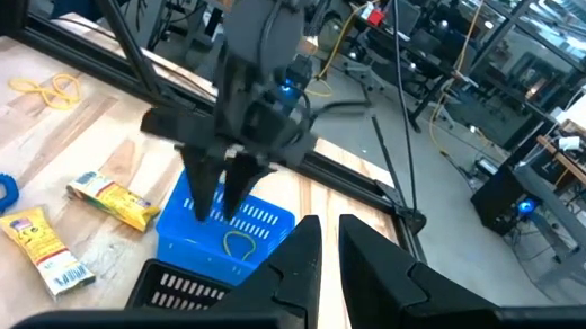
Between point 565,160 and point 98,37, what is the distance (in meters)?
3.553

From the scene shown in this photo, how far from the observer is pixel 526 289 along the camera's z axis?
103.49 inches

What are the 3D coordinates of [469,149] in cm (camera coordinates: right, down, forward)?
(225.8, -19.5, 462.2)

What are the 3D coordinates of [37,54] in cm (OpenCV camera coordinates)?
(-39.0, -16.8, 56.9)

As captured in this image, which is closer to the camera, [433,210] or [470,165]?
[433,210]

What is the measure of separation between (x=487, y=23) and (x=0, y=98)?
173.30 inches

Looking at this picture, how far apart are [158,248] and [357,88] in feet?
13.512

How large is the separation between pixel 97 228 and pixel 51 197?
5.9cm

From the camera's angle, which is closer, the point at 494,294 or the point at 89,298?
the point at 89,298

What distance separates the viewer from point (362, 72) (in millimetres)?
4394

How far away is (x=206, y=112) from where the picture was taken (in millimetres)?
660

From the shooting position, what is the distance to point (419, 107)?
4.456m

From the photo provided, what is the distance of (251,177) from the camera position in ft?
1.315

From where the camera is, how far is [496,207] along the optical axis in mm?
3184

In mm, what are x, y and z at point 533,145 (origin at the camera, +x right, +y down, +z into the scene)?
(2316, -179, 3445)

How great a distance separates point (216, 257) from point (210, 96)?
0.429 metres

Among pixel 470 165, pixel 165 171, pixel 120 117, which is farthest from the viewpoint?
pixel 470 165

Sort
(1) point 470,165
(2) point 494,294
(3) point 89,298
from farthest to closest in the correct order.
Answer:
(1) point 470,165
(2) point 494,294
(3) point 89,298

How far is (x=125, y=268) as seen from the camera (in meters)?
0.371

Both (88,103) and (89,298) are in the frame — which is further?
(88,103)

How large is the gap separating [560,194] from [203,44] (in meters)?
3.363

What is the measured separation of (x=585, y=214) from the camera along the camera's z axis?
3135mm

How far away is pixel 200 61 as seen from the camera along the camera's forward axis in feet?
8.536
